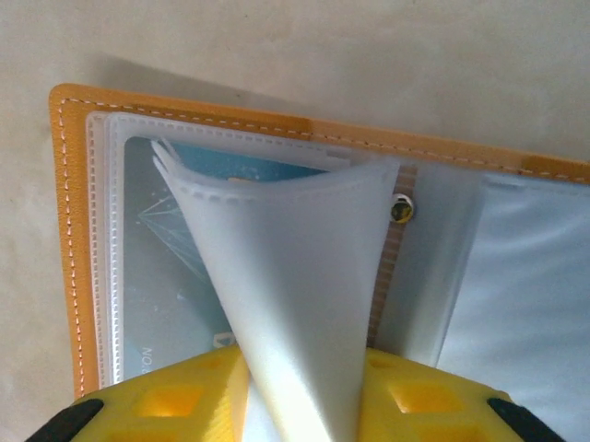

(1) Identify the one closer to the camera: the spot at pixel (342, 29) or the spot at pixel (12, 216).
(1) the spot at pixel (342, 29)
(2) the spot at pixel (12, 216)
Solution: 1
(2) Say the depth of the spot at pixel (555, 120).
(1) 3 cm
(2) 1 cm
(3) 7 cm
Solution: 3
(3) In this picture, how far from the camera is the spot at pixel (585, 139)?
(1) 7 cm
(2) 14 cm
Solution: 1
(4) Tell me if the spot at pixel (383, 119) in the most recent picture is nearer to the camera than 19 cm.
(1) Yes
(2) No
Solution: 1
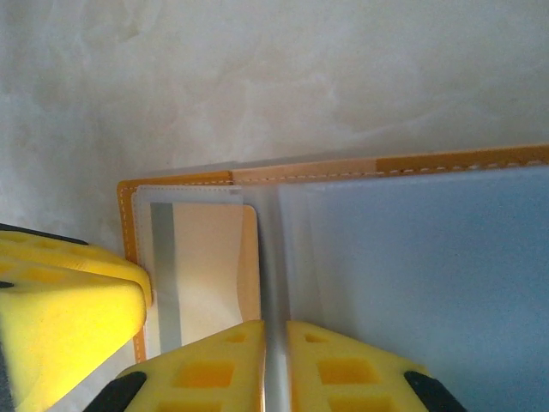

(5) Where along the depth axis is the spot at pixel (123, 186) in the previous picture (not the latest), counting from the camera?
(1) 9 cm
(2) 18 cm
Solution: 1
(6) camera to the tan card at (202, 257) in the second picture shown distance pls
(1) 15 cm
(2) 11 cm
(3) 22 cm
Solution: 2
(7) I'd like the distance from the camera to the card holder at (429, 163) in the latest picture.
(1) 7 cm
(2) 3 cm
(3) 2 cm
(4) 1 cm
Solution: 1
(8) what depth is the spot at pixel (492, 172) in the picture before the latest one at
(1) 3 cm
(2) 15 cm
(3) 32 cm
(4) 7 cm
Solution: 4
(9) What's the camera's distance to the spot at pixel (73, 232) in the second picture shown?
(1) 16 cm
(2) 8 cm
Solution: 1
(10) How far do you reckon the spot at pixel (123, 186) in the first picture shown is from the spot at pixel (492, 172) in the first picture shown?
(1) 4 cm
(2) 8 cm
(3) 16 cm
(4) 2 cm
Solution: 2
